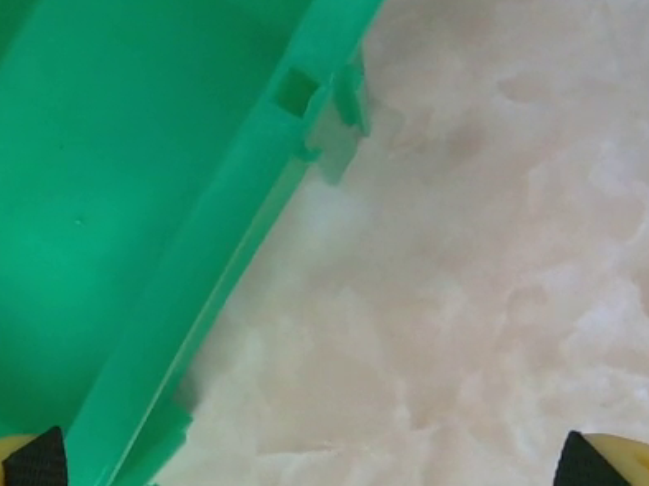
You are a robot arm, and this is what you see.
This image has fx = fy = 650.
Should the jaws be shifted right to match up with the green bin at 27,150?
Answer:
no
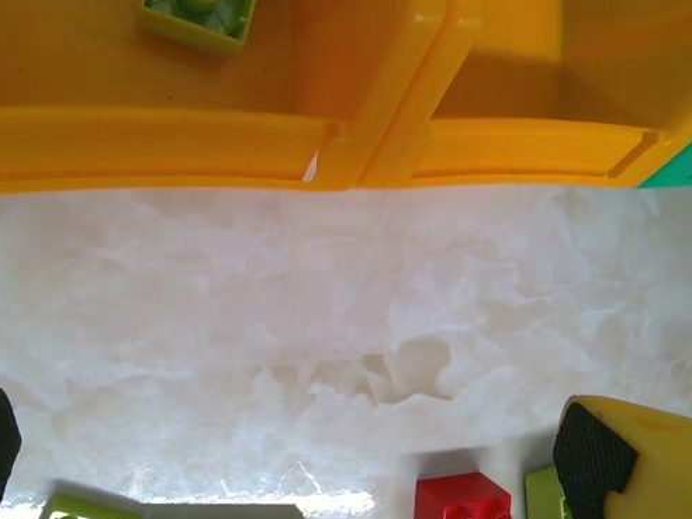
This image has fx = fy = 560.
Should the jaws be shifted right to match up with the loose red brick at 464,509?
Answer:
yes
